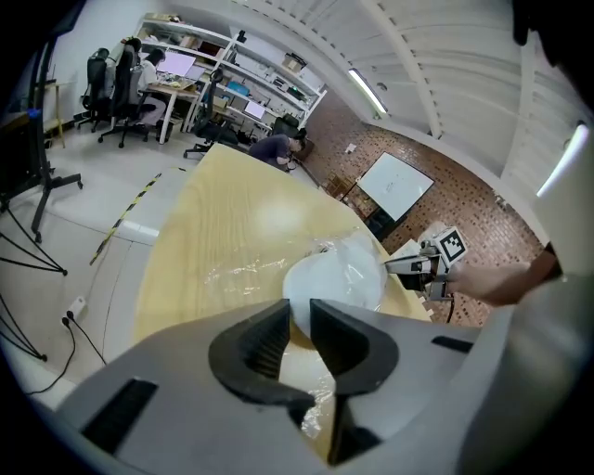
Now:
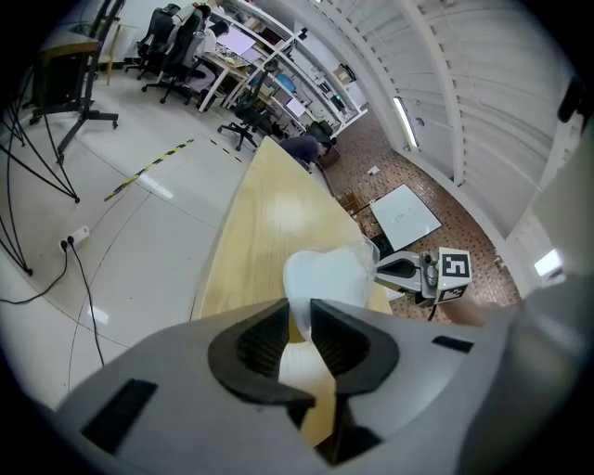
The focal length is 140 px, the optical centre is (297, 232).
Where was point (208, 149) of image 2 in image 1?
[178, 178]
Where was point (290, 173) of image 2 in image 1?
[249, 175]
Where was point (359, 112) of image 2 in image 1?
[319, 95]
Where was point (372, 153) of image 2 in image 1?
[344, 132]
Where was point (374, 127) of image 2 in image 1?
[338, 106]
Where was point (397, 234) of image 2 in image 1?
[393, 203]
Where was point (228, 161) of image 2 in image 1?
hidden
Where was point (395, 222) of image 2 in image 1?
[388, 192]
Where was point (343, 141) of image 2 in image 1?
[313, 129]
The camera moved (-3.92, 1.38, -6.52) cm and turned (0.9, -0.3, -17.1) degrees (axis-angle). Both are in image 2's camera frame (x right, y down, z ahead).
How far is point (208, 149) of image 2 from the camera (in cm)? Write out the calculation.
Same point in image 1: (178, 178)
Lens distortion: too large to triangulate
Estimated depth ≈ 115.4 cm
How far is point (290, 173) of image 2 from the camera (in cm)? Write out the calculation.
Same point in image 1: (249, 175)
Lens distortion: small
Without the rotation = (249, 175) rotated by (-0.9, 0.3, 17.1) degrees = (269, 166)
Disparity in x = 269 − 290 = -21 px
Pixels from centre = 269 − 297 = -28 px
Depth = (focal length × move right − pixels from centre × move ahead) / disparity = (140 × (-3.92) − (-28) × (-6.52)) / (-21) = (-548.8 − 182.56) / (-21) = -731.36 / (-21) = 34.8 cm
